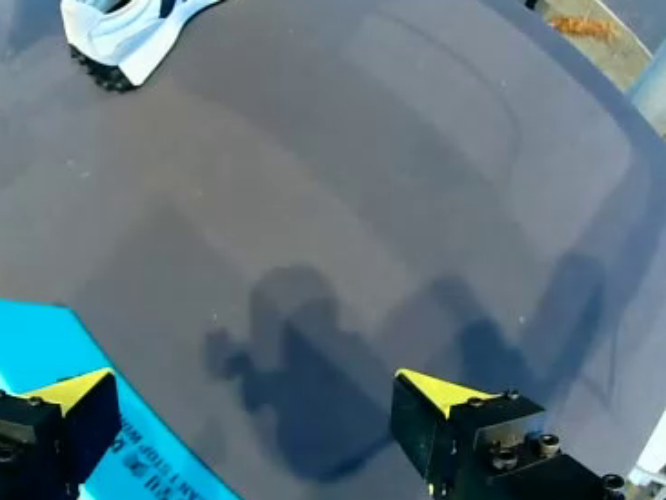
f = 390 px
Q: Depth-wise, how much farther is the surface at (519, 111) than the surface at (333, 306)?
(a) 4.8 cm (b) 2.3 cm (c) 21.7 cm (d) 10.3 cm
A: a
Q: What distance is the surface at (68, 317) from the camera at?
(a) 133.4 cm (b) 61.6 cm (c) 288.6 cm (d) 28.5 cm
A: d
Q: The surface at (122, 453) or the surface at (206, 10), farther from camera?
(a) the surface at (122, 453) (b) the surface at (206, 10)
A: b
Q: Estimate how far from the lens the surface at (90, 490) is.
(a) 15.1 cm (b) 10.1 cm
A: a
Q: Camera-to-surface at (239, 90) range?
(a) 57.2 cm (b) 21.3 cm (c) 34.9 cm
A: c
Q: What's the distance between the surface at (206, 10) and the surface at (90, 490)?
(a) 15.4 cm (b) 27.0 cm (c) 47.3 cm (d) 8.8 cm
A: c
